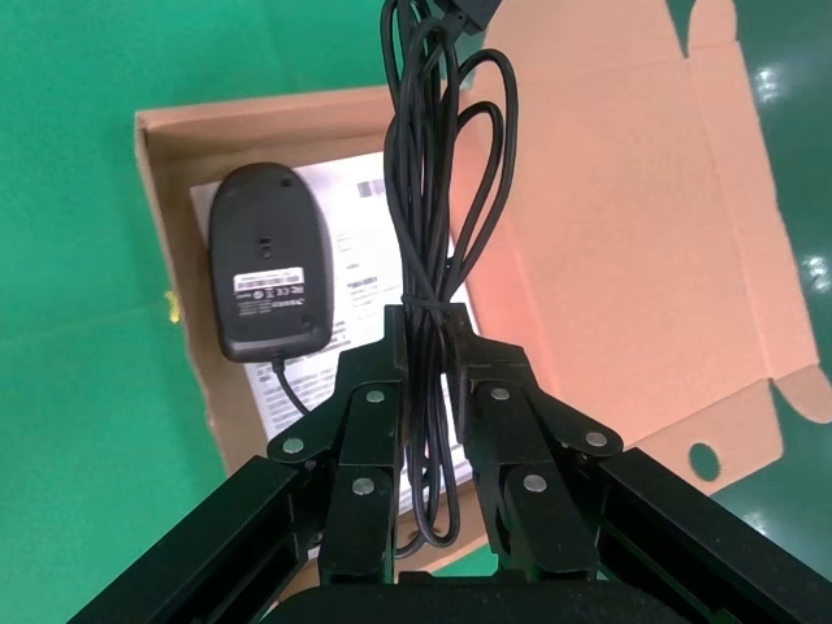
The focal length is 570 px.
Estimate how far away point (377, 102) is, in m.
0.30
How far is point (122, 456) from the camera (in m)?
0.28
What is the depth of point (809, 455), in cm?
41.5
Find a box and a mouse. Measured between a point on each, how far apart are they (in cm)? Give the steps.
Box: at (190, 273), depth ~ 29.1 cm
Mouse: at (271, 277), depth ~ 27.1 cm
Gap in the image plane ~ 4.6 cm
Depth gap = 29.1 - 27.1 = 2.0 cm
Straight-line distance = sqrt(gap in the image plane**2 + depth gap**2) = sqrt(4.6**2 + 2.0**2) = 5.0 cm
